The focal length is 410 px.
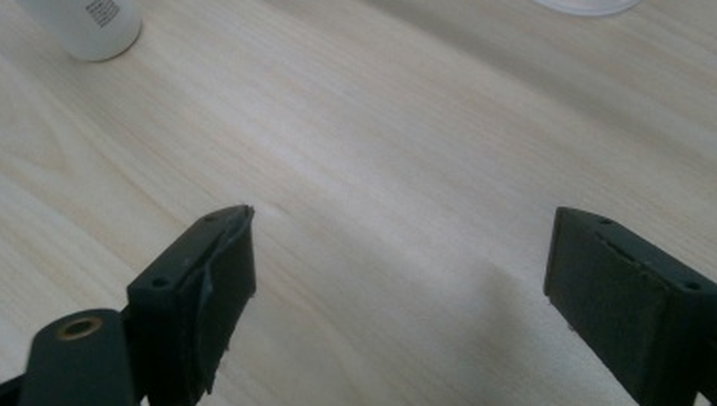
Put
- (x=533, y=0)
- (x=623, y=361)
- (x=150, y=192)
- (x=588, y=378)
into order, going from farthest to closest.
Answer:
1. (x=533, y=0)
2. (x=150, y=192)
3. (x=588, y=378)
4. (x=623, y=361)

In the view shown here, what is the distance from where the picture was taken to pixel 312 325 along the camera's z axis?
11.8 cm

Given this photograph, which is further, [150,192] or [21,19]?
[21,19]

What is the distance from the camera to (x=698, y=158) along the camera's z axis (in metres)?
0.13

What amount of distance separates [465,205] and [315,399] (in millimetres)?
71

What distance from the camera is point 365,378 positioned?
0.11m

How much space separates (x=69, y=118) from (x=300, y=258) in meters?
0.10

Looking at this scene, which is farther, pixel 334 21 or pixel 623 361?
pixel 334 21

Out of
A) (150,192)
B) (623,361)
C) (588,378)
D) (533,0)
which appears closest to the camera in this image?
(623,361)

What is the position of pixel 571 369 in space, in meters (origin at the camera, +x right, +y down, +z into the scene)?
(0.058, 0.045, 0.111)

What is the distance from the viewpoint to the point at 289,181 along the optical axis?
13.4cm

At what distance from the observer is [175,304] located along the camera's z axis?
61mm

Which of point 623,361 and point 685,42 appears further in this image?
point 685,42

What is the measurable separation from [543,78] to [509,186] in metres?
0.04

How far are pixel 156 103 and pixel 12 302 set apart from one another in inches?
3.02

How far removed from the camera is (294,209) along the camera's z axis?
0.13 metres

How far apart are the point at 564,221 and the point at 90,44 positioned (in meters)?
0.17

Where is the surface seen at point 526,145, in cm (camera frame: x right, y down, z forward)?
(5.5, -1.9, 13.5)

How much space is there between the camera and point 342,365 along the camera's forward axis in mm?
114

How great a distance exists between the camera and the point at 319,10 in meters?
0.16

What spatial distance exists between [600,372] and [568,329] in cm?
1.3

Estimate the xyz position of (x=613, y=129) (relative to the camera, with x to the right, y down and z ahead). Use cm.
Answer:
(8.5, -2.4, 13.6)

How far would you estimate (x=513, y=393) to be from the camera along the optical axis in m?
0.11
